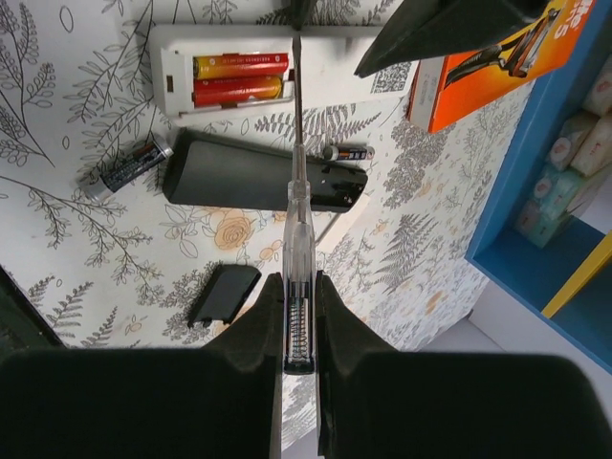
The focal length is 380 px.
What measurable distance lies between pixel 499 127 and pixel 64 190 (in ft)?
1.275

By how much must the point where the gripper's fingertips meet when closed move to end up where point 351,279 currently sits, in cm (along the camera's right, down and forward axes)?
(4.9, 3.0, 25.1)

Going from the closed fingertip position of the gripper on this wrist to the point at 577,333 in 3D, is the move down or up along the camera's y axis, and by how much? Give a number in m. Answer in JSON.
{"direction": "down", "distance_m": 0.115}

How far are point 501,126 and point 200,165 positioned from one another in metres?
0.333

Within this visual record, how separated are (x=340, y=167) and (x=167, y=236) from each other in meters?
0.122

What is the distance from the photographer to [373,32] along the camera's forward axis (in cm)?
19.0

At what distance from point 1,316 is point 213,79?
159mm

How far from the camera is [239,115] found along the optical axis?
172 millimetres

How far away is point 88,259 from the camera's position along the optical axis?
7.67 inches

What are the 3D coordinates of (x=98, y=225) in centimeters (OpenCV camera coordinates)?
(-10.4, -0.4, 18.6)

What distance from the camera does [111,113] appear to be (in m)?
0.157

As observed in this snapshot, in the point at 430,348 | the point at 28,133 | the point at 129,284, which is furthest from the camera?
the point at 430,348

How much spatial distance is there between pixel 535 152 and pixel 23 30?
19.62 inches

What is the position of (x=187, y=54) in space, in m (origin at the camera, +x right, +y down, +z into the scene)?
(-0.045, -0.069, 0.143)

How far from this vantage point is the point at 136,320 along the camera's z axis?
0.245m

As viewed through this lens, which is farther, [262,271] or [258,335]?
[262,271]

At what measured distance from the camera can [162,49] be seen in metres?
0.139

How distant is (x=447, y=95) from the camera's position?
0.251 m

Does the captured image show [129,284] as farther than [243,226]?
No

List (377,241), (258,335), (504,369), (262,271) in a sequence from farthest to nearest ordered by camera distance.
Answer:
1. (377,241)
2. (262,271)
3. (258,335)
4. (504,369)

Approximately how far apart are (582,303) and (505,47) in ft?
1.411

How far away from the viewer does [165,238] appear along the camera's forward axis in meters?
0.217

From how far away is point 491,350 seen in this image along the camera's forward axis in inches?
35.80

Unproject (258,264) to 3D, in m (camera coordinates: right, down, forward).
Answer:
(-0.036, 0.023, 0.285)

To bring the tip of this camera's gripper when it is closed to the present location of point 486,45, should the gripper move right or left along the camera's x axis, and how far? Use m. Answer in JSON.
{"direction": "right", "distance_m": 0.060}

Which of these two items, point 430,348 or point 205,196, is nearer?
point 205,196

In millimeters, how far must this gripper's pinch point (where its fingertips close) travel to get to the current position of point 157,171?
96
